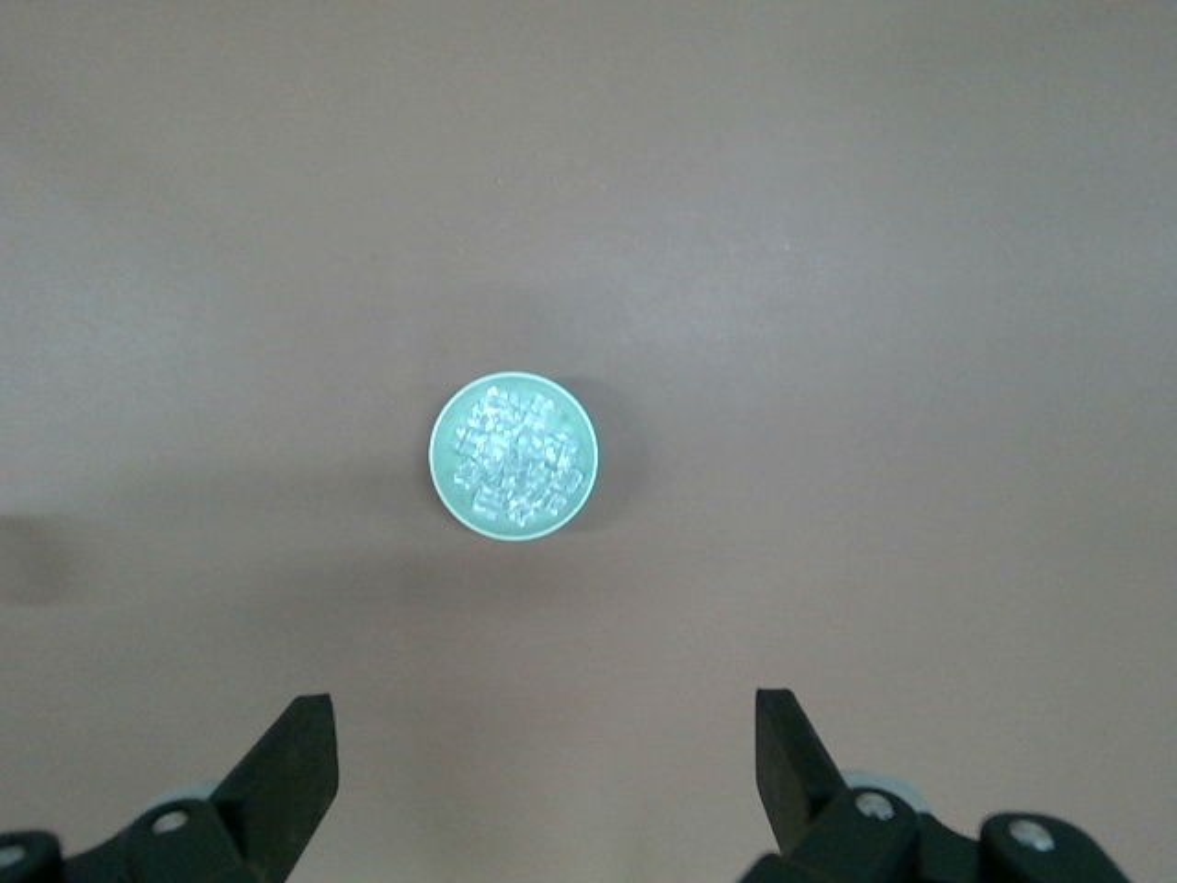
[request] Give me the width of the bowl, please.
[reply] 13.8 cm
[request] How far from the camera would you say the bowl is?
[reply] 58.5 cm
